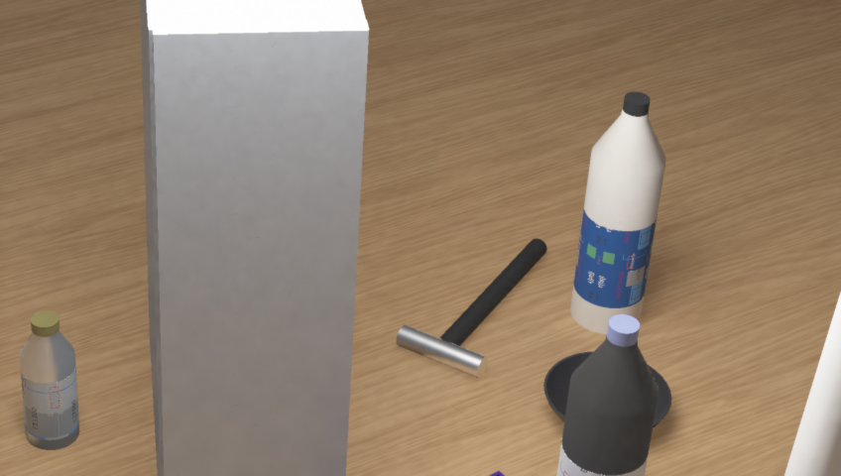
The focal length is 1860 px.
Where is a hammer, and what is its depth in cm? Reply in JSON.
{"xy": [472, 317], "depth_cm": 225.3}
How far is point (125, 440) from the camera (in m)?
2.07
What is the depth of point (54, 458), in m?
2.04
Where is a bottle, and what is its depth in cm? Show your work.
Location: (610, 408)
Endpoints: (568, 391), (657, 404)
Apparent span = √((657 - 568)² + (404 - 391)²) = 90 px
Real span ≈ 8.7 cm
Depth = focal length × real span / apparent span = 1860 × 8.7 / 90 = 179.8 cm
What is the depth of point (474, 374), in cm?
218.8
